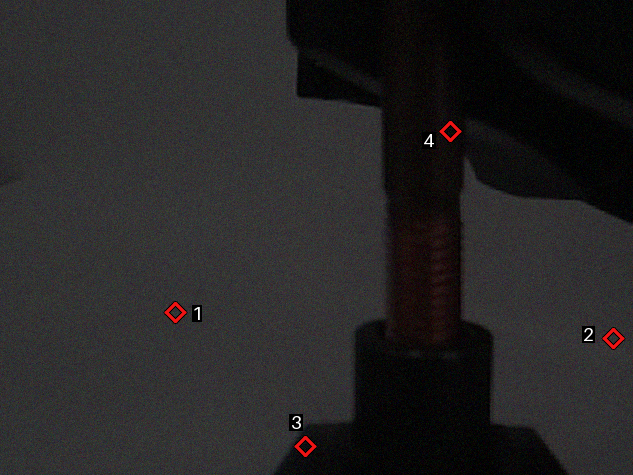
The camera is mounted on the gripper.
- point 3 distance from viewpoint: 10.8 centimetres
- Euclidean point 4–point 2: 64.3 centimetres
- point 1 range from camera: 67.1 centimetres
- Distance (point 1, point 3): 57.3 centimetres
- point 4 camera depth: 10.1 centimetres
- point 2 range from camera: 69.8 centimetres
